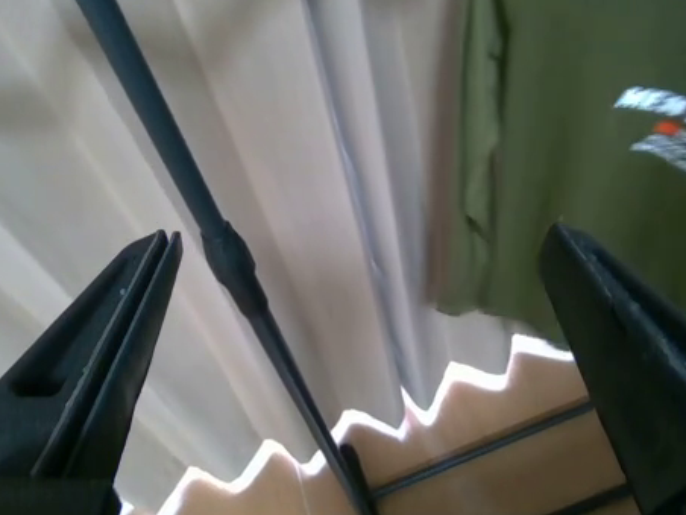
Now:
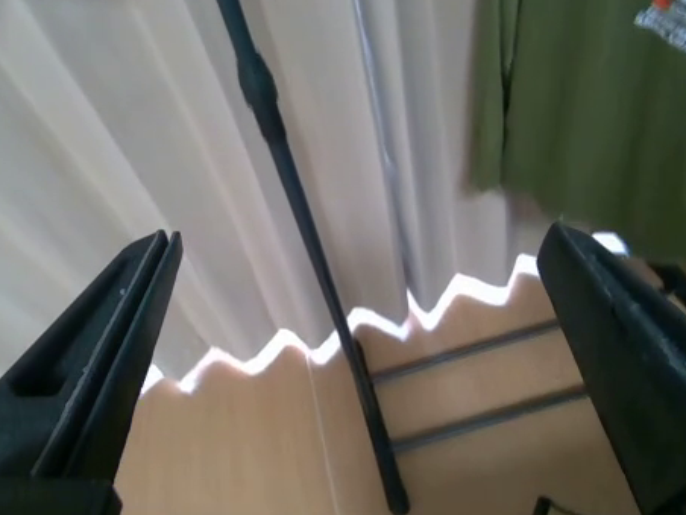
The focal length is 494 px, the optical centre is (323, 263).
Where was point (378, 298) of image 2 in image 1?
[371, 400]
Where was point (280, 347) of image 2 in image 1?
[265, 458]
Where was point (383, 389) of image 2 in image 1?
[384, 505]
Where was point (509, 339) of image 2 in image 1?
[513, 432]
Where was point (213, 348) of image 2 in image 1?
[191, 468]
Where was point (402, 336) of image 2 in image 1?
[401, 436]
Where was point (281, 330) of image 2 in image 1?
[266, 441]
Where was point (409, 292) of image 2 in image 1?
[403, 390]
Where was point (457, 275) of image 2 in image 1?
[452, 364]
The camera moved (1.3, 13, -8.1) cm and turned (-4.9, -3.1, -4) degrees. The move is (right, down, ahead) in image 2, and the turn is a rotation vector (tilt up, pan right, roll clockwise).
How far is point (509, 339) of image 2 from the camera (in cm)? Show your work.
Match in image 1: (513, 432)
Lens distortion: small
Without the rotation = (513, 432) rotated by (4.9, 3.1, 4) degrees = (528, 403)
Disparity in y = 403 - 339 = 64 px
Pixels from centre = 403 - 263 = 140 px
Depth = (focal length · move down - pixels from centre · move ahead) / disparity = (494 · 13 - 140 · (-8.1)) / 64 = (6422 - (-1134)) / 64 = 7556 / 64 = 118.1 cm
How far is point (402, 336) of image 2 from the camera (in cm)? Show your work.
Match in image 1: (401, 436)
Lens distortion: small
Without the rotation = (401, 436) rotated by (4.9, 3.1, 4) degrees = (416, 397)
Disparity in y = 397 - 336 = 61 px
Pixels from centre = 397 - 263 = 134 px
Depth = (focal length · move down - pixels from centre · move ahead) / disparity = (494 · 13 - 134 · (-8.1)) / 61 = (6422 - (-1085.4)) / 61 = 7507.4 / 61 = 123.1 cm
